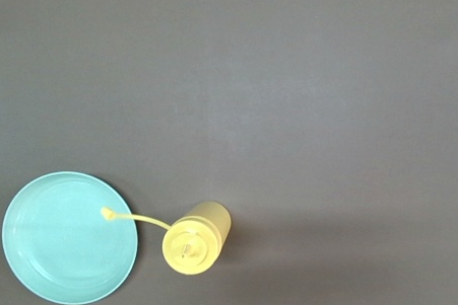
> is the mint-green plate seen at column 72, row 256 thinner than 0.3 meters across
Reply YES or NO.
YES
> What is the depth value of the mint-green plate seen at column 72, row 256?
The camera is 59.1 centimeters from the mint-green plate seen at column 72, row 256.
